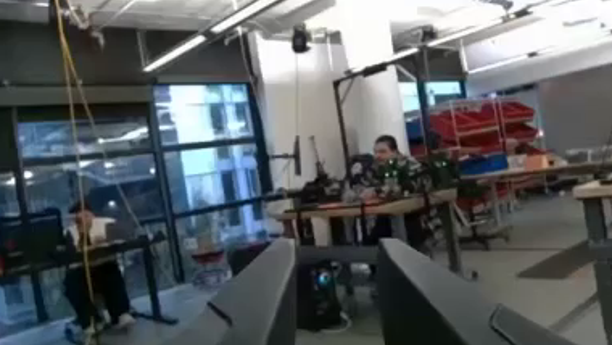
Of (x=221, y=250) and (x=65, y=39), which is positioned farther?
(x=221, y=250)

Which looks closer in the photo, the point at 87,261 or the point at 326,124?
the point at 87,261

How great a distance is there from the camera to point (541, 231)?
557.6 cm

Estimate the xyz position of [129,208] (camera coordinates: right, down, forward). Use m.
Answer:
(-1.705, 0.349, 5.059)

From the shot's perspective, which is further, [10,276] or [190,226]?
[190,226]

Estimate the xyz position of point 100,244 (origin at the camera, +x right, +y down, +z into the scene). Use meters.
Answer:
(-1.809, 0.630, 4.598)

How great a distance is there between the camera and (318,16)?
5518mm

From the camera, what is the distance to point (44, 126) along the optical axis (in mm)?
4669

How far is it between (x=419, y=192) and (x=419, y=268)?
12.078 feet

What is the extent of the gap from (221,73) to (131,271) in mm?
2264

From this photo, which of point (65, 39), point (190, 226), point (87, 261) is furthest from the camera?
point (190, 226)

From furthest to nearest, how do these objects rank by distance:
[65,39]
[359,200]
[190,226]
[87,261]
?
[190,226]
[65,39]
[87,261]
[359,200]

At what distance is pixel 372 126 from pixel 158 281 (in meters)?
2.64

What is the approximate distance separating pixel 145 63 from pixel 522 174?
4230 millimetres

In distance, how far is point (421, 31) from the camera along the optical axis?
5826 millimetres

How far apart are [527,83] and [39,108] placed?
4.90m

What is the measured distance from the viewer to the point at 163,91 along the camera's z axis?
5408mm

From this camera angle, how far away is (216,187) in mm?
5587

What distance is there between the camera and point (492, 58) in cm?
580.2

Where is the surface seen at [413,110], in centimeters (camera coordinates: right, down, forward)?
(109.4, -63.5, 541.5)

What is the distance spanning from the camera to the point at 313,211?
390.6 centimetres

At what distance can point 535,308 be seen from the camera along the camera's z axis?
11.165ft

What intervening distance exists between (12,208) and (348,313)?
9.681 ft
